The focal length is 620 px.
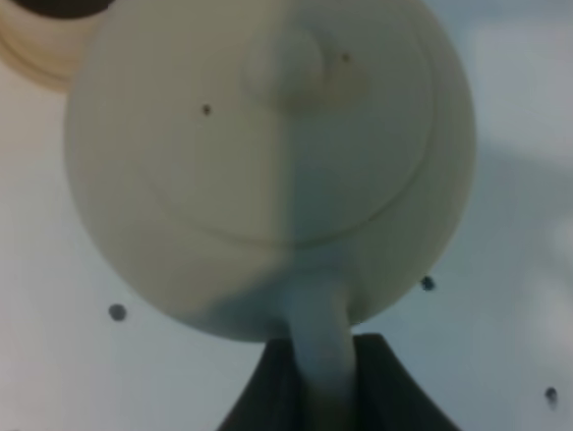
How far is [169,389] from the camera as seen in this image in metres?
0.240

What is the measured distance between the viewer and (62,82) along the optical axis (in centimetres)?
21.6

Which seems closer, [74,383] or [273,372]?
[273,372]

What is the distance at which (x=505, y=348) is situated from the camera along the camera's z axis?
0.926ft

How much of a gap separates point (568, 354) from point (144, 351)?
194mm

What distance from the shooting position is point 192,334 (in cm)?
24.3

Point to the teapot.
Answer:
[276,148]

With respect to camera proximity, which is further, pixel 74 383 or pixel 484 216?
pixel 484 216

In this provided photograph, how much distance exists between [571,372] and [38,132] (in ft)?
0.834

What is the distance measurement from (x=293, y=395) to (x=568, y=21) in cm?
25.1

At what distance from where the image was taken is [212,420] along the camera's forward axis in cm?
24.5

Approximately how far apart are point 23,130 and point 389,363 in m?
0.176

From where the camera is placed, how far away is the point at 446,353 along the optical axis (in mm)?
274

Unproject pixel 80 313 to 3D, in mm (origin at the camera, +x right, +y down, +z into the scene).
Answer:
(-76, 36, 232)

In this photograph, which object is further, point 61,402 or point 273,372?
point 61,402

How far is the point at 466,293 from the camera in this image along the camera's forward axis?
27.6 centimetres

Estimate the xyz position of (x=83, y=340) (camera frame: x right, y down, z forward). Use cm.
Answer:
(-7.5, 4.6, 23.3)

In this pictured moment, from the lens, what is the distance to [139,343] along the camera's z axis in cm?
23.8
